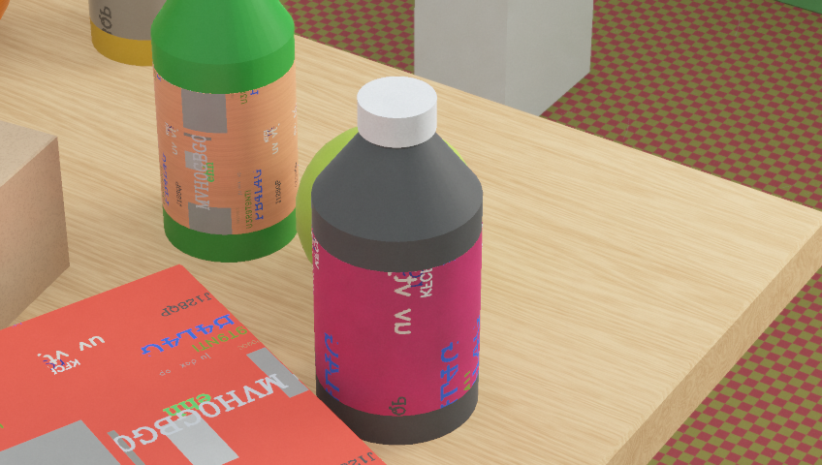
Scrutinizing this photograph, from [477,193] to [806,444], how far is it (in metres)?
1.46

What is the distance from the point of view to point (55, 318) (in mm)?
987

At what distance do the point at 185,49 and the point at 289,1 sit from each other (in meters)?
2.05

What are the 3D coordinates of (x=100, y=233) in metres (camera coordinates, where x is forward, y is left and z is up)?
(1.080, 0.139, -0.001)

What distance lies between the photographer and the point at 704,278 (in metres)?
1.05

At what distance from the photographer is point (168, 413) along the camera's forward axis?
937 millimetres

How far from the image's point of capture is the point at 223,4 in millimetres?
1003

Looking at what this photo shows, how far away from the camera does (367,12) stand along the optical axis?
3.02 meters

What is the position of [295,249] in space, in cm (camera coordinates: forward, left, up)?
(107.0, 5.1, -0.8)

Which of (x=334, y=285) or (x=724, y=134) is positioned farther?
(x=724, y=134)

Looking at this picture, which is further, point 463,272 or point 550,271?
point 550,271

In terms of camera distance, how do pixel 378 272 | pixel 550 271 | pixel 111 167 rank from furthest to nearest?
pixel 111 167, pixel 550 271, pixel 378 272

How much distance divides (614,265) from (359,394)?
164 millimetres

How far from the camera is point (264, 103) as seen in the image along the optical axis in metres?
1.02

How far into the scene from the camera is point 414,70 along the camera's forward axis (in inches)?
114.32

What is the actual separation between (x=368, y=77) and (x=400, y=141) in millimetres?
296

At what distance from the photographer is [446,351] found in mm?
940
